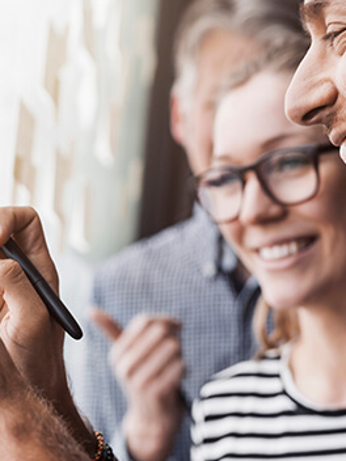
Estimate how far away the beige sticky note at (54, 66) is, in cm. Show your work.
Opposite edges: (65, 29), (57, 108)
True size: about 14.3 cm
Size in pixels = sqrt((65 - 57)^2 + (108 - 29)^2) = 79 px
Focal length: about 730 px
Depth = focal length * true size / size in pixels = 730 * 14.3 / 79 = 132.1 cm
